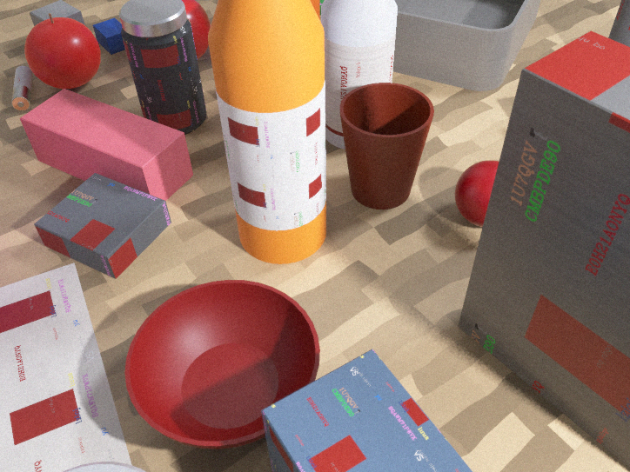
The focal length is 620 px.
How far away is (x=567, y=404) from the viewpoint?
1.343 feet

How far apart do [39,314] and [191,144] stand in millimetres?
230

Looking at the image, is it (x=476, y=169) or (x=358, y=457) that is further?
(x=476, y=169)

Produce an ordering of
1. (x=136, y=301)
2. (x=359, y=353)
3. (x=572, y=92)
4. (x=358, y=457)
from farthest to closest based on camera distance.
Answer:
(x=136, y=301), (x=359, y=353), (x=358, y=457), (x=572, y=92)

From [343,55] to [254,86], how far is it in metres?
0.18

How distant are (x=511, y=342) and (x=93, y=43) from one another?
0.54 metres

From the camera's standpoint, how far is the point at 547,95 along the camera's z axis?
30.7cm

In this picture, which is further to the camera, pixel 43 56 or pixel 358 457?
pixel 43 56

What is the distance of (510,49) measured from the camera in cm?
66.6

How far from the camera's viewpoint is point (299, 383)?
416 mm

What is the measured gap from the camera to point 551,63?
1.027ft

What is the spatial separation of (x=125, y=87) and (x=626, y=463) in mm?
605

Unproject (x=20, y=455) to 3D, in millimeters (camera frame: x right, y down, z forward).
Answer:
(-193, 144, 405)

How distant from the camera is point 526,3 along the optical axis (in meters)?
0.67

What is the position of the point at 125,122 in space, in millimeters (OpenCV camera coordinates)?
(-174, -104, 572)

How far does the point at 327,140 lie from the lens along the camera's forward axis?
630 mm

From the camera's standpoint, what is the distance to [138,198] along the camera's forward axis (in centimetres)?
53.5

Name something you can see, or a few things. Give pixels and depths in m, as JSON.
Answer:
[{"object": "bin", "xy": [460, 43], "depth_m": 0.657}, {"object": "jar", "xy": [164, 61], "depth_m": 0.573}, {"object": "bowl", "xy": [219, 362], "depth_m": 0.447}, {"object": "cup", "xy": [384, 156], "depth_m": 0.504}]
